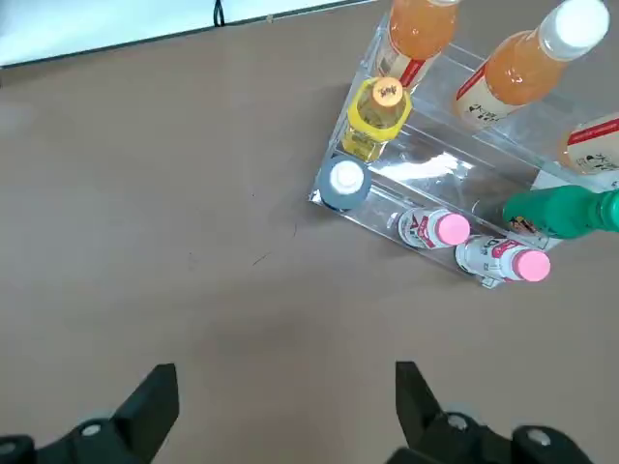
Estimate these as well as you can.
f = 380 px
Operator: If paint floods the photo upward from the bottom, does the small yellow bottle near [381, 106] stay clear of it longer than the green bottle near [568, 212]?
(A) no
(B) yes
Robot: B
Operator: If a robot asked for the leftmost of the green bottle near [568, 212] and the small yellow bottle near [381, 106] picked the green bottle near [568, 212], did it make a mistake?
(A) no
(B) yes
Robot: B
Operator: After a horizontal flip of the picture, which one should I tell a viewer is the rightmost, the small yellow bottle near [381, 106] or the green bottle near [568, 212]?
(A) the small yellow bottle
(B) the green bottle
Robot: A
